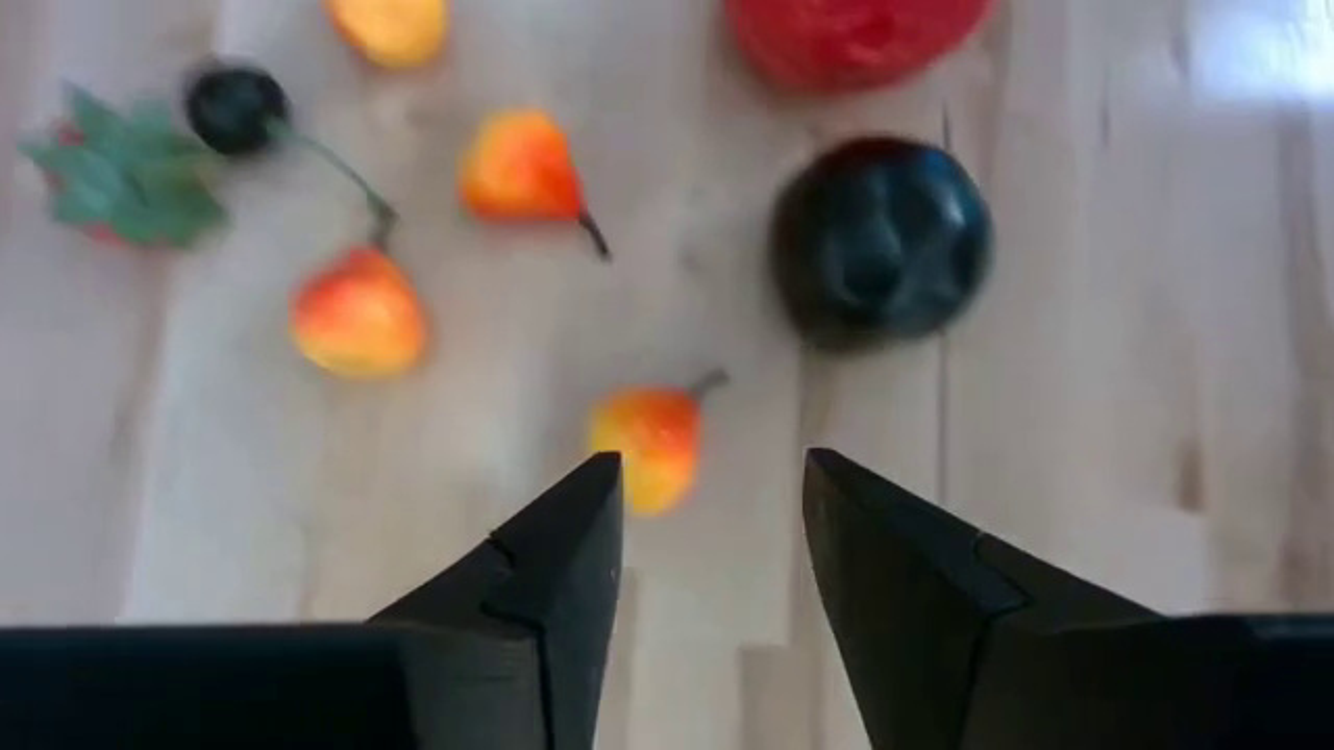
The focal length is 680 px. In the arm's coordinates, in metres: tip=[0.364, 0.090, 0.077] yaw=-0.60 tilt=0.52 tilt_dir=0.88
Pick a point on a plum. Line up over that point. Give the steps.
Plum: at (876, 238)
Where the gripper would land: (691, 484)
Gap right in the image: about 0.041 m
Gap up in the image: about 0.056 m
Image right, in the arm's axes = (cos(yaw), sin(yaw)) = (cos(-0.60), sin(-0.60)) = (0.825, -0.565)
Image up, in the arm's axes = (-sin(yaw), cos(yaw)) = (0.565, 0.825)
Move = gap right * image right + gap up * image up = 0.041 * (0.825, -0.565) + 0.056 * (0.565, 0.825) = (0.065, 0.023) m
Goal = tip + move = (0.364, 0.090) + (0.065, 0.023) = (0.429, 0.113) m
Length of the move = sqrt(0.065^2 + 0.023^2) = 0.069 m
Already lined up (within 0.02 m)? 0.069 >= 0.02, so no
